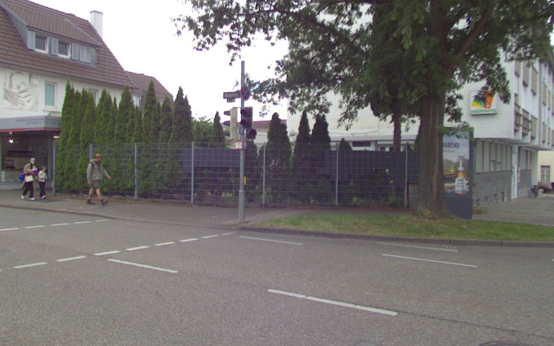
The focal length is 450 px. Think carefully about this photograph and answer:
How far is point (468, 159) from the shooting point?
44.1 ft

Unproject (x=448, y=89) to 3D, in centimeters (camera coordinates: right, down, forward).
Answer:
(386, -187, 1085)

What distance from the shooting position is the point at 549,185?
5497 centimetres

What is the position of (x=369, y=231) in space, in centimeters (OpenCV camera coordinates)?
(207, 130, 1074)

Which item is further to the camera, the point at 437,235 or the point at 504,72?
the point at 504,72

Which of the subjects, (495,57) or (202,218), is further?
(495,57)

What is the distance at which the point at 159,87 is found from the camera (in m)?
52.8

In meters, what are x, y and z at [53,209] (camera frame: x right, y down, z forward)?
(-7.55, 1.22, 14.29)

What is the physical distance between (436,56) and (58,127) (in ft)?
49.3

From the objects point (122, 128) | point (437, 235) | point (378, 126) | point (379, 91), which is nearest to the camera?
point (437, 235)

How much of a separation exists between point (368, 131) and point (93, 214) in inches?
625

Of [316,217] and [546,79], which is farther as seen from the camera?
[546,79]

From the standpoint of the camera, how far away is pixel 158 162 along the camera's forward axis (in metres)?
16.0

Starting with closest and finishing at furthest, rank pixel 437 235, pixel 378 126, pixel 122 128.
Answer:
pixel 437 235 → pixel 122 128 → pixel 378 126

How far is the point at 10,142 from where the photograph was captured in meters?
26.0

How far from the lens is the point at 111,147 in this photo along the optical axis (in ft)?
55.2

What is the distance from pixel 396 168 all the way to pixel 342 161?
6.38 feet

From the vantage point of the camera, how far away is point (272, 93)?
14405 mm

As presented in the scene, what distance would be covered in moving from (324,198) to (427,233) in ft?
18.3

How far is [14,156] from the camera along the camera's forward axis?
26.3 meters

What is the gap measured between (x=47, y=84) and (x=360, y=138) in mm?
17255

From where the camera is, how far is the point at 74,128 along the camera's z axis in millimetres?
17759

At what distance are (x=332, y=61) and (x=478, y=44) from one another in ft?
12.1
